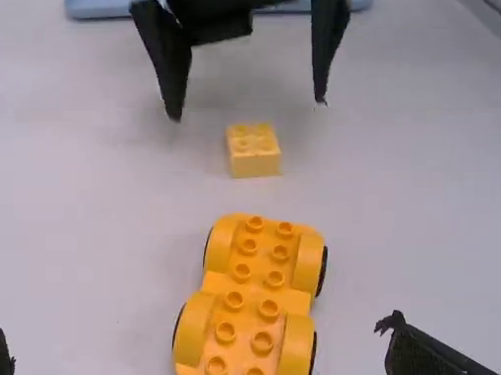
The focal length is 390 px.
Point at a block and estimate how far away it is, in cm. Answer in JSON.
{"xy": [252, 143], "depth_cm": 26.5}
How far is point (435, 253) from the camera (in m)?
0.22
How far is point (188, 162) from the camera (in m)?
0.28
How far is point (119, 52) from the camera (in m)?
0.41
